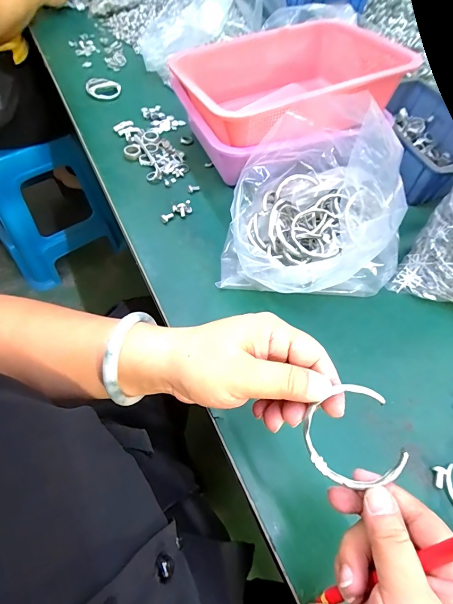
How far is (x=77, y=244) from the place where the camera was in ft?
3.817

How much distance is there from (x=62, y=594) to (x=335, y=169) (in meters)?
0.429

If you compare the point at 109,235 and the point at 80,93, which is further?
the point at 109,235

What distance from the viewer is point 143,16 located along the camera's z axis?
75.0cm

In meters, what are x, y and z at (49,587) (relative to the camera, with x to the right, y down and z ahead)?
(-0.070, 0.112, 0.129)

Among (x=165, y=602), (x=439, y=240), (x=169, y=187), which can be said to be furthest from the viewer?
(x=169, y=187)

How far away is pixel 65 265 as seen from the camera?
118.0 cm

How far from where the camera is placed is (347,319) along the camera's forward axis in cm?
39.3

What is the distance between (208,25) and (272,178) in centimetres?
52.3

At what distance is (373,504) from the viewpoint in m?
0.195

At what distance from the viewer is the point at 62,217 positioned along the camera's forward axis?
5.473 ft

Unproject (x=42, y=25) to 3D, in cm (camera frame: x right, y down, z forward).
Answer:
(-41.0, -61.6, 73.4)

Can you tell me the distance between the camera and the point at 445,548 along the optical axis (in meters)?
0.170

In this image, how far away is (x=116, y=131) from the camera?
54.4 centimetres

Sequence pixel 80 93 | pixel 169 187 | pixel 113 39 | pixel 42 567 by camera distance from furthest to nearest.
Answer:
pixel 113 39, pixel 80 93, pixel 169 187, pixel 42 567

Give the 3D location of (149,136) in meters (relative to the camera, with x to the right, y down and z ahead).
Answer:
(-0.126, -0.272, 0.541)

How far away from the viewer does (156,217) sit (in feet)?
1.490

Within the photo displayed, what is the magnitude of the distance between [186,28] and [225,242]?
1.666ft

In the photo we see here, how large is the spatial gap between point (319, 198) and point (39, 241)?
103.0cm

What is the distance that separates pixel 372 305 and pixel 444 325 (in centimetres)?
8.9

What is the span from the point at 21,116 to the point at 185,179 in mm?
593

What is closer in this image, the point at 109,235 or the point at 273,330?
the point at 273,330

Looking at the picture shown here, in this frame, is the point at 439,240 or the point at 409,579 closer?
the point at 409,579
